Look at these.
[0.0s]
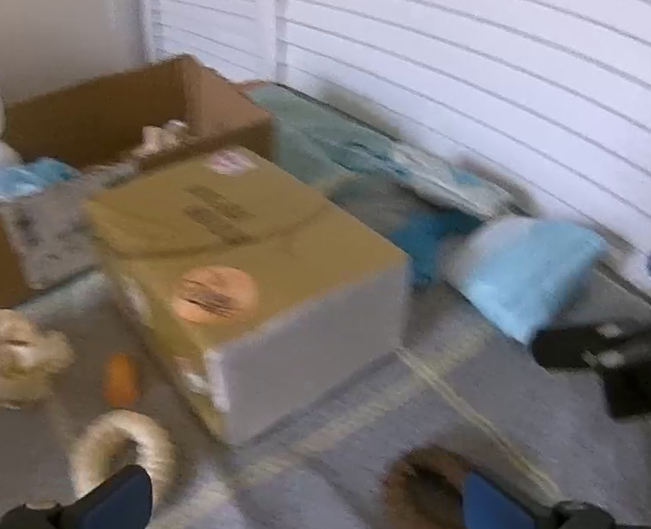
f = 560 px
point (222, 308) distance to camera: 8in
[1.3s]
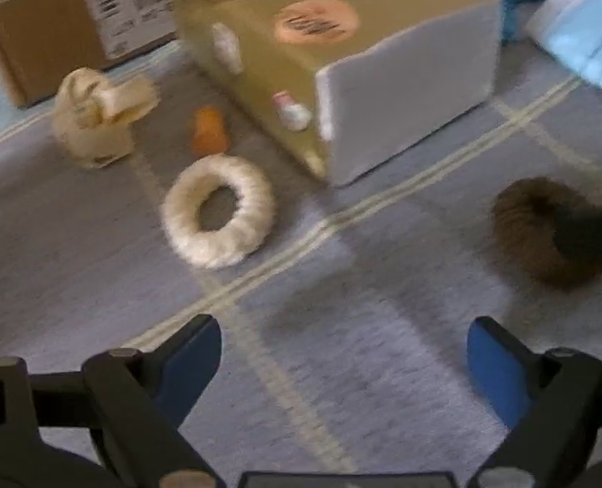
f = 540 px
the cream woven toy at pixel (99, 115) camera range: 8in
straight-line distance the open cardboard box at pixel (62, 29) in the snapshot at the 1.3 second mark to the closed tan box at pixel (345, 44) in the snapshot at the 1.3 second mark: 6in
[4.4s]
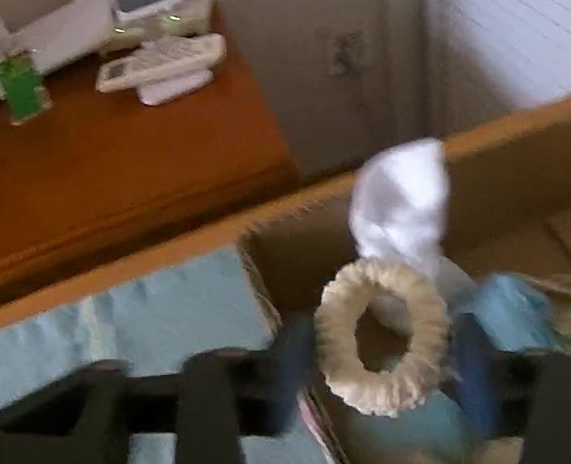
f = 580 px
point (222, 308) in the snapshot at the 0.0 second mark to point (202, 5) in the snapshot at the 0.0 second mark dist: 27in
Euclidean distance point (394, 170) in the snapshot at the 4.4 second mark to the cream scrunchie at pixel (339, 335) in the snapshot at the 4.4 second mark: 4in
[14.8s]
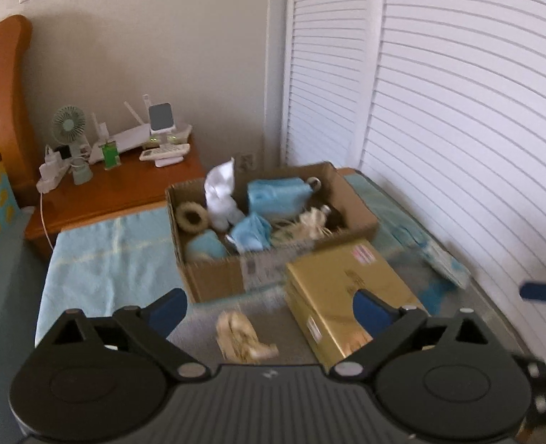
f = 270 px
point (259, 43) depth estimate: 30in
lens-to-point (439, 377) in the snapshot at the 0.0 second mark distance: 10in
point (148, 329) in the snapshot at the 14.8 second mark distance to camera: 3in
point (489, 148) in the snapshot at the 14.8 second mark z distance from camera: 10in
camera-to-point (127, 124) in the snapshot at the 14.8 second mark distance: 30in
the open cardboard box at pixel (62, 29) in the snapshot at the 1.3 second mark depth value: 10in
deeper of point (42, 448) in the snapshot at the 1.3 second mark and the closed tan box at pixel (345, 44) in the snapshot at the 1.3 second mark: the closed tan box at pixel (345, 44) in the snapshot at the 1.3 second mark
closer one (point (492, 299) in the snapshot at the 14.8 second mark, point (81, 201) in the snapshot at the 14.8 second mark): point (492, 299) in the snapshot at the 14.8 second mark
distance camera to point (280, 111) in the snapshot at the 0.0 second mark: 19in
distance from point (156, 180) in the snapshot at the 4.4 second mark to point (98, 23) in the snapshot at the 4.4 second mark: 11in
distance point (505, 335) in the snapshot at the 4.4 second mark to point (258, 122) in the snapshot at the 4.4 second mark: 14in
